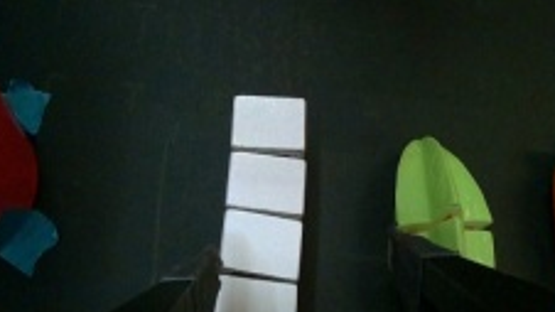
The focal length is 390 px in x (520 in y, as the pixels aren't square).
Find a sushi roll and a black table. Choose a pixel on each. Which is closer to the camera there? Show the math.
Sushi roll: at (261, 219), depth ≈ 17.0 cm
Black table: at (354, 28), depth ≈ 22.4 cm
Depths: 17.0 < 22.4
Answer: sushi roll
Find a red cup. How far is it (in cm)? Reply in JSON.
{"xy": [3, 151], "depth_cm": 15.9}
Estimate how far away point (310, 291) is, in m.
0.194
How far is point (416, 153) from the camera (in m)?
0.190
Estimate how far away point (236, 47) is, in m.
0.216
